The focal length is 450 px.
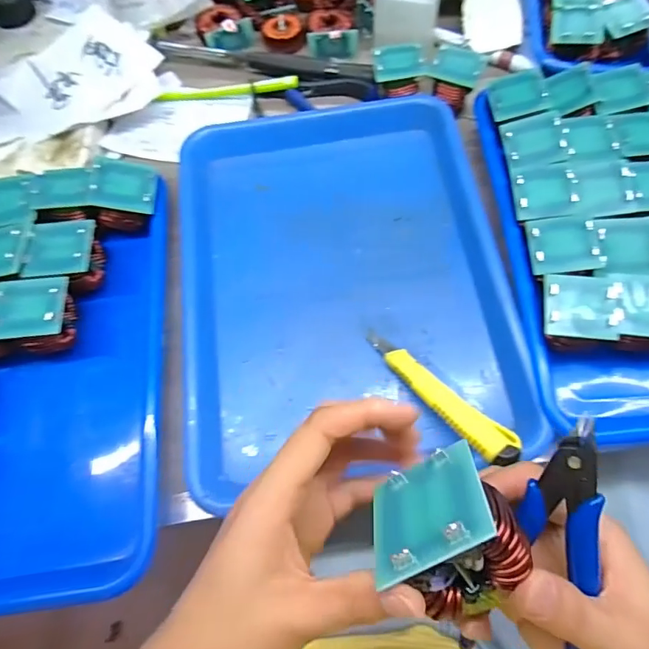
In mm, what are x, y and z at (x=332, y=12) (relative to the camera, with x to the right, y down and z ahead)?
(11, -334, 474)

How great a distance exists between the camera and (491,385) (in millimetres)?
331

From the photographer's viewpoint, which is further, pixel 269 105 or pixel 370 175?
pixel 269 105

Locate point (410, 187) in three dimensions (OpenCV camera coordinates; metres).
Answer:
(0.079, -0.124, 0.400)

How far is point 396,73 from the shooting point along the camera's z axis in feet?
1.348

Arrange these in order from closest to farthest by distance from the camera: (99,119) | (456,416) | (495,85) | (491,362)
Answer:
1. (456,416)
2. (491,362)
3. (495,85)
4. (99,119)

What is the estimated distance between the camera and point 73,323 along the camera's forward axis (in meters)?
0.376

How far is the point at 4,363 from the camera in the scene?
1.206ft

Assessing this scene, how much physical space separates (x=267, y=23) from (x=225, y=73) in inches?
2.76

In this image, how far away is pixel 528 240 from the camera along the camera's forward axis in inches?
12.86

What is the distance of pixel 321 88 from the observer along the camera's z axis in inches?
17.86

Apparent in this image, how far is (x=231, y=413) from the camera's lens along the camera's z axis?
1.108ft

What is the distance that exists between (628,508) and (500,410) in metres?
0.139

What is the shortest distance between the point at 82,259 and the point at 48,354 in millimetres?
81

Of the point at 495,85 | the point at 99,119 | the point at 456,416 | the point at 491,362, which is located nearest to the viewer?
the point at 456,416

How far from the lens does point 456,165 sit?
1.242 ft

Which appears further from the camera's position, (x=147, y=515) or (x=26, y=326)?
(x=26, y=326)

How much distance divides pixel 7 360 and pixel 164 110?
0.927 feet

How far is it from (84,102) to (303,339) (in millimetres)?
316

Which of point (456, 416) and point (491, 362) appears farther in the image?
point (491, 362)

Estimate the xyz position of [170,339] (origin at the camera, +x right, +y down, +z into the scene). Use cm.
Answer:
(-11.1, 1.1, 34.2)

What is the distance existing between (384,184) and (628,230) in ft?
0.660

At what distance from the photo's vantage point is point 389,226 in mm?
394
